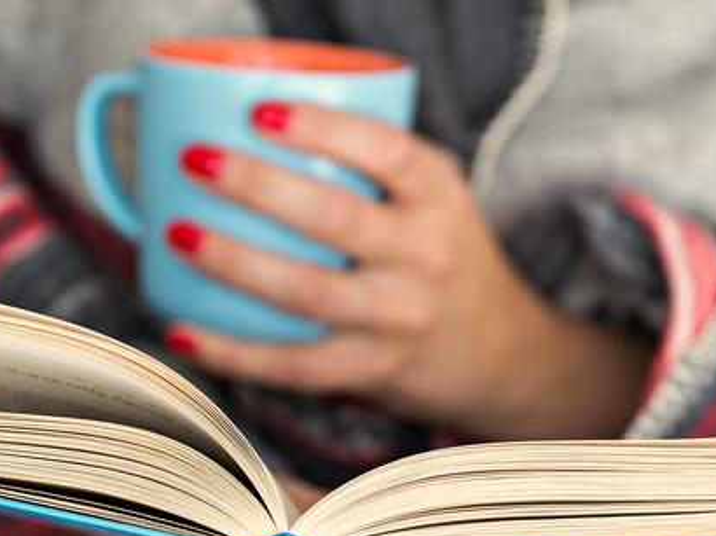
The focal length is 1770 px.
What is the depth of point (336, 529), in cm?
41.8
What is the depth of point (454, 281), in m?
0.619
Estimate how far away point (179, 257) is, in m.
0.597
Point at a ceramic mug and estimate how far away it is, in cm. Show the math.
Pixel: (224, 119)
Edge pixels: (140, 276), (318, 46)
Size in the image = √((318 - 140)² + (276 - 46)²) = 291 px
True size ≈ 9.7 cm
Depth = focal length × true size / size in the image = 1770 × 9.7 / 291 = 59.0 cm
